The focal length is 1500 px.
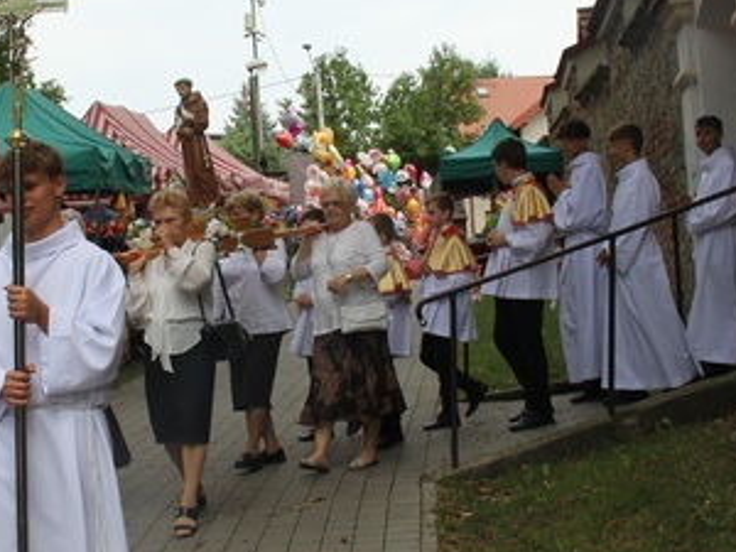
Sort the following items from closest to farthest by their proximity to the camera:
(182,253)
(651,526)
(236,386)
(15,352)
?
(15,352), (651,526), (182,253), (236,386)

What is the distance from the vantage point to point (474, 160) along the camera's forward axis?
1040 inches

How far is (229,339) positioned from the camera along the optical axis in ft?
28.3

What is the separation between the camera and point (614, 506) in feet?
24.0

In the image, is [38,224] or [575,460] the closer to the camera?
[38,224]

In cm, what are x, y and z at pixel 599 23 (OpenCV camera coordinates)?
(312, -343, 2069)

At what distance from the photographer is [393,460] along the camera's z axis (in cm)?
999

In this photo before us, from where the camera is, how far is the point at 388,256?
9637 mm

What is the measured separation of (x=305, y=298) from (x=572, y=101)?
17.8 m

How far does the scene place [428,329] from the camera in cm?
1070

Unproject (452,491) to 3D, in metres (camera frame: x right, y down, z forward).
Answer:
(0.48, 1.24, 8.68)

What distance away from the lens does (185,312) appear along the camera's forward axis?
8308 mm

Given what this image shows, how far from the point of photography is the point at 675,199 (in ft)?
51.7

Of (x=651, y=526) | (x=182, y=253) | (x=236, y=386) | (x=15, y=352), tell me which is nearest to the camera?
(x=15, y=352)

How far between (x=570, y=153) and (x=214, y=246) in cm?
317

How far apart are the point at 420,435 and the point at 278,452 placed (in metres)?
1.21

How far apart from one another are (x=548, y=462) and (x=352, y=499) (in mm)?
1184

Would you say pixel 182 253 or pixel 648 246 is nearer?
pixel 182 253

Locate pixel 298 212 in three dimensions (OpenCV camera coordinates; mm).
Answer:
(-637, -576, 13509)

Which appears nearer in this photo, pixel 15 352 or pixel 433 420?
pixel 15 352

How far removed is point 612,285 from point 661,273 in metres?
1.12

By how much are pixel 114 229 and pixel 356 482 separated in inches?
217

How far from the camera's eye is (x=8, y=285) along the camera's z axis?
4.91m
